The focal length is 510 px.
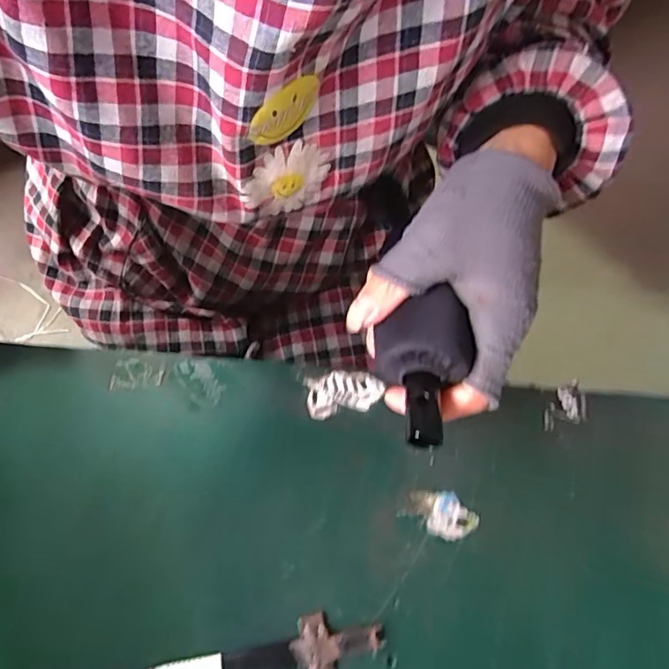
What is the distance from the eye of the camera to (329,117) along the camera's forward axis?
0.254 meters

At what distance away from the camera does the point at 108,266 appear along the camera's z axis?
38.9cm

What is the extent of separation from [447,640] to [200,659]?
0.392 ft

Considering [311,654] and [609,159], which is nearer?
[311,654]

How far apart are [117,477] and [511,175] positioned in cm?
25.0

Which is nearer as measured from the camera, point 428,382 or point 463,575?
point 428,382

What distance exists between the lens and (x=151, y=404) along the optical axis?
0.273 meters

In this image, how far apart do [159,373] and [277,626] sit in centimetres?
13.9

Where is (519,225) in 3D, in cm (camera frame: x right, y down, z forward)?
(8.2, -5.1, 25.5)

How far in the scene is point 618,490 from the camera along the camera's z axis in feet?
1.028

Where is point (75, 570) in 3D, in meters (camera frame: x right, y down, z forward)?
(-0.131, 0.118, 0.244)

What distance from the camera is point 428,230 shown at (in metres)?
0.257

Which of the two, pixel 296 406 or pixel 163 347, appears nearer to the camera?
pixel 296 406

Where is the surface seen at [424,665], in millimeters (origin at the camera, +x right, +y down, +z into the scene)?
(39, 157, 267)

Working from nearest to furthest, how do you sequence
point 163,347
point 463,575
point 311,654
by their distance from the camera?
point 311,654 < point 463,575 < point 163,347

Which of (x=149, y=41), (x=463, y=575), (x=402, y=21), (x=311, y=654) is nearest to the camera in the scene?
(x=149, y=41)

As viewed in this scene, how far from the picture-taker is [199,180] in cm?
25.3

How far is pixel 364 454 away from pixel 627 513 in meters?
0.141

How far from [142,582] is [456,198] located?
0.243 meters

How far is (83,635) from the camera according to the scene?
0.237 m

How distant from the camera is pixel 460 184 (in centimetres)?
26.1

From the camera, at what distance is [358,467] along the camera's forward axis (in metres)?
0.282

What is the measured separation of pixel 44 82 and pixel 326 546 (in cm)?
25.1
